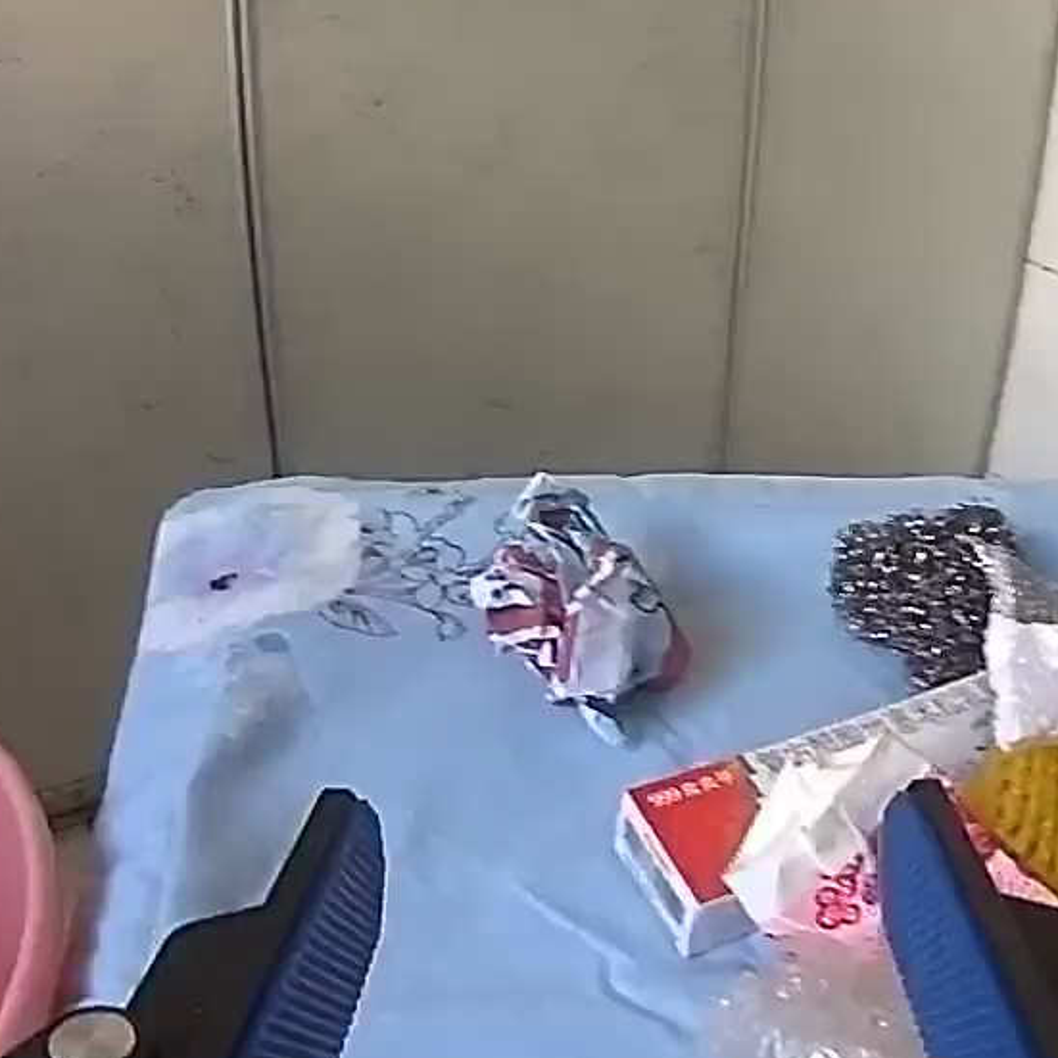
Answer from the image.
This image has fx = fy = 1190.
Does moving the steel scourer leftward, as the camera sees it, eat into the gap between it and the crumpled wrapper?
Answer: Yes.
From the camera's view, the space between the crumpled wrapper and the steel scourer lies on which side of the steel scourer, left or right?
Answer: Left.
